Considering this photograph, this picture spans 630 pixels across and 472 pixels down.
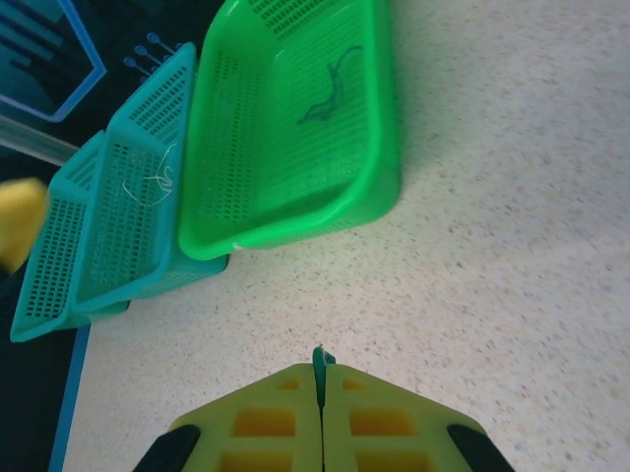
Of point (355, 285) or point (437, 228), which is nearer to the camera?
point (437, 228)

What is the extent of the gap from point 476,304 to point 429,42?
10.84 inches

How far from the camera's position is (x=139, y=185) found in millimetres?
665

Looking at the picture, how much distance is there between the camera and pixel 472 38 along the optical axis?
0.366m

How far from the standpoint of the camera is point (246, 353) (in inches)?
17.38

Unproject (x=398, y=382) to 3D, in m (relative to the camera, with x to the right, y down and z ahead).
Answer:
(0.068, 0.118, 0.319)

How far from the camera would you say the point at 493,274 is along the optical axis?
29.5cm

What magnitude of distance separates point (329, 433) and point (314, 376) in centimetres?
2.1

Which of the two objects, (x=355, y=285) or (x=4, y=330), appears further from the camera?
(x=4, y=330)

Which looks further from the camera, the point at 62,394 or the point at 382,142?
the point at 62,394

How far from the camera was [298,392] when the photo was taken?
0.244ft

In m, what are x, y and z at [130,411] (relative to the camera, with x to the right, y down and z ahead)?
(-0.274, 0.253, 0.562)

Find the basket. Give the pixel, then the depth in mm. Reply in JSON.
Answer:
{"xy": [330, 88], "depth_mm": 471}

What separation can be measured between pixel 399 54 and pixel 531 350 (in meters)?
0.326

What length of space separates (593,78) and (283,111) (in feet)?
1.139

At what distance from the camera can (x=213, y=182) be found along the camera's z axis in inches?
18.26

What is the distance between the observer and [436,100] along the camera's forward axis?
1.222 feet

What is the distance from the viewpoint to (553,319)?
0.261 m
